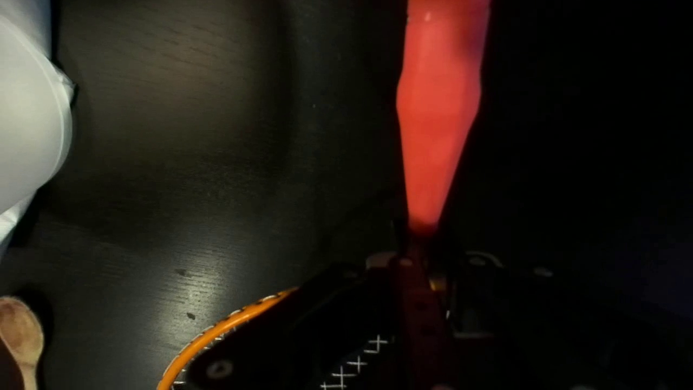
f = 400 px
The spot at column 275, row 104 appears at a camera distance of 12.3 in.
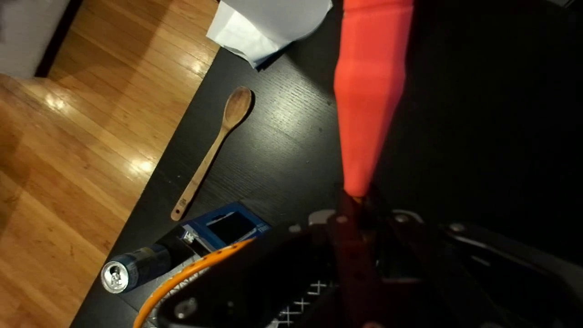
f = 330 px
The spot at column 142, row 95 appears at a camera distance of 59.8 in.
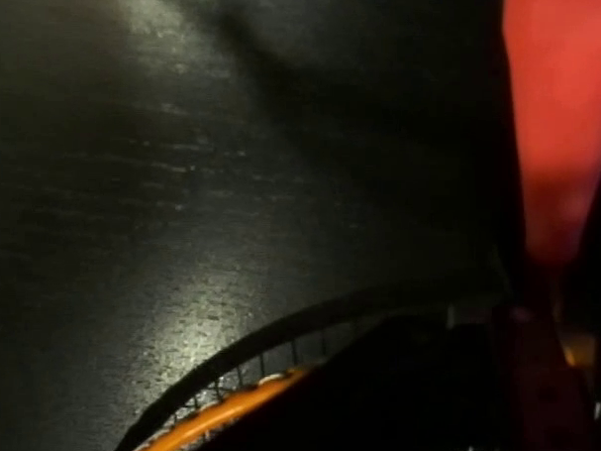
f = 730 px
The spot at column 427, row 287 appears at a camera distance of 7.1 in.
